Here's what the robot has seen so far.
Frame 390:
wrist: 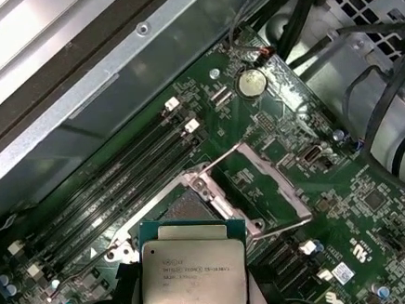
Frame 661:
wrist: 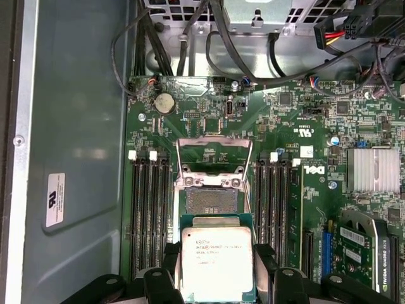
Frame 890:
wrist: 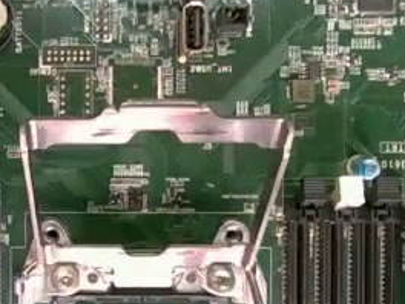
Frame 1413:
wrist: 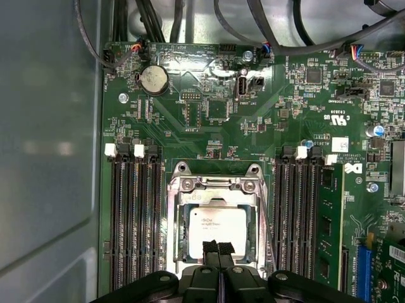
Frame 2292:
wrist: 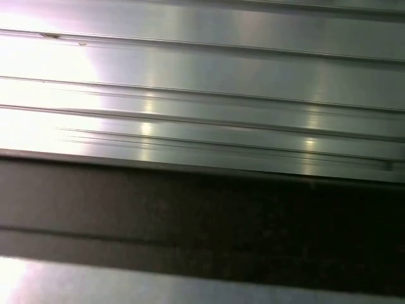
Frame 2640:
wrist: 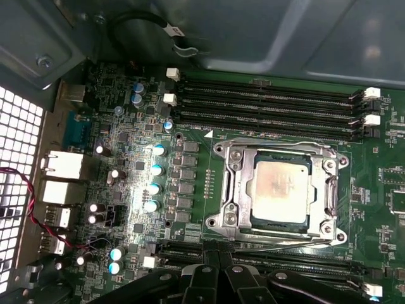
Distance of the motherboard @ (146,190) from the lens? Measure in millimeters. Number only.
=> 188
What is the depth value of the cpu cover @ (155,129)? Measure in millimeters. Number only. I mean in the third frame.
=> 190
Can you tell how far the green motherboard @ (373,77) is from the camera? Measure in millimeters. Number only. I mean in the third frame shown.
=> 198
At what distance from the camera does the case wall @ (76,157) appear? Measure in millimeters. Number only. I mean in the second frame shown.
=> 170
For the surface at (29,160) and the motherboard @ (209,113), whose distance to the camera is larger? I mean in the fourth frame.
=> motherboard @ (209,113)
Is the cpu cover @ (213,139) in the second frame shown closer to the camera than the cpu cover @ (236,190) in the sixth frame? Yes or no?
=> no
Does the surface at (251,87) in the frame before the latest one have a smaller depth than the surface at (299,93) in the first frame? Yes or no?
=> yes
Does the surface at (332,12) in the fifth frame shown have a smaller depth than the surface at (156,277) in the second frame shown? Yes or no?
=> no
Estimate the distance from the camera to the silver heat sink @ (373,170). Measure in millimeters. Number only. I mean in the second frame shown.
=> 239
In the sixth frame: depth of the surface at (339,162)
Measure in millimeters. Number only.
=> 189
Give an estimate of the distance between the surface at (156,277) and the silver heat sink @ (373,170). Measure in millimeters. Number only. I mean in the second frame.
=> 234
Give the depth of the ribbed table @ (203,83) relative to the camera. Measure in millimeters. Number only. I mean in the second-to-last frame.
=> 209
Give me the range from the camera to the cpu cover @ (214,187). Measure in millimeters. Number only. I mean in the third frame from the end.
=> 187
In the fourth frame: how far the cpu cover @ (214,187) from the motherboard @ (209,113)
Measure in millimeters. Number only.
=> 57
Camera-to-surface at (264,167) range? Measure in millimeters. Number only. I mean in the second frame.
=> 247
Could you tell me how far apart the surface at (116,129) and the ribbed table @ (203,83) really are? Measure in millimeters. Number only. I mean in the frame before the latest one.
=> 92
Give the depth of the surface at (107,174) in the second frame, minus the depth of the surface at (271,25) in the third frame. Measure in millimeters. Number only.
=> 30
